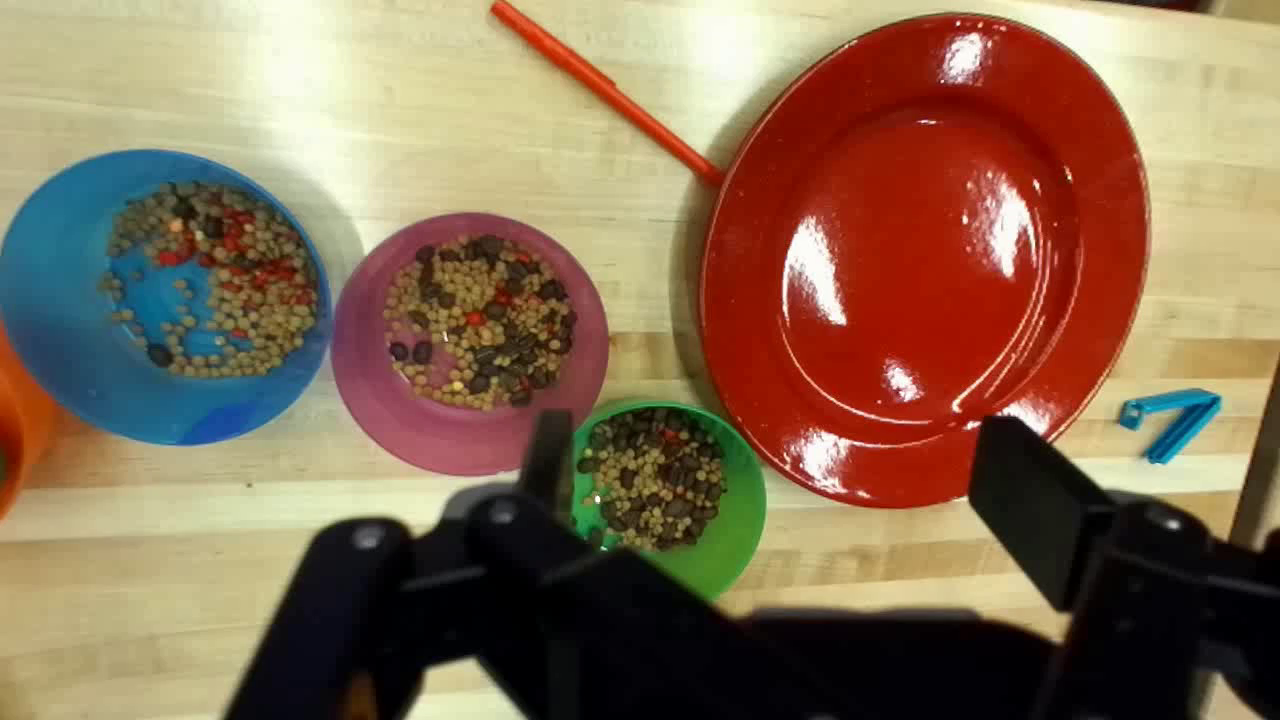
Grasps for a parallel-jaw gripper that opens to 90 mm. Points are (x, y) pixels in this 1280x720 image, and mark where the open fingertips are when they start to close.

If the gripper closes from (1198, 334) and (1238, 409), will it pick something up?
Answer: No

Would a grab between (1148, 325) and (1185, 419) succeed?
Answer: No

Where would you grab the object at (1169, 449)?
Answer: [[1135, 474], [1189, 371]]

